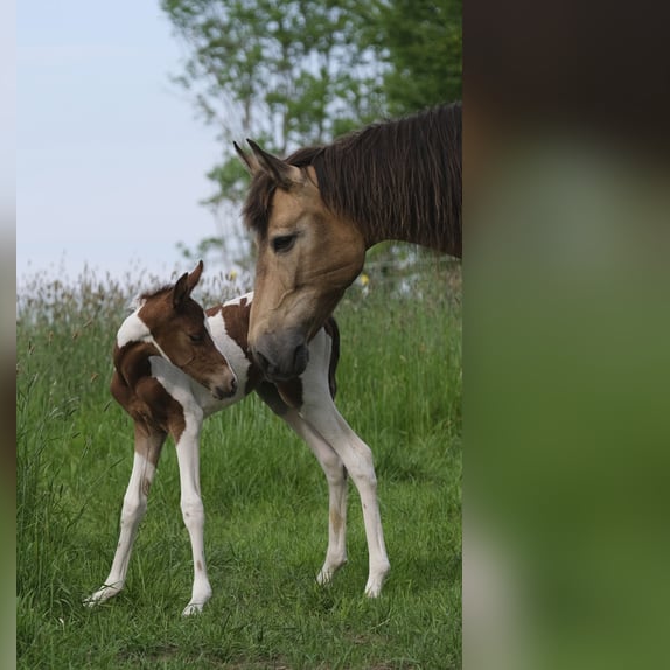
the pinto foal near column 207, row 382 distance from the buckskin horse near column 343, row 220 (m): 0.68
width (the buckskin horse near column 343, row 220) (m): 0.63
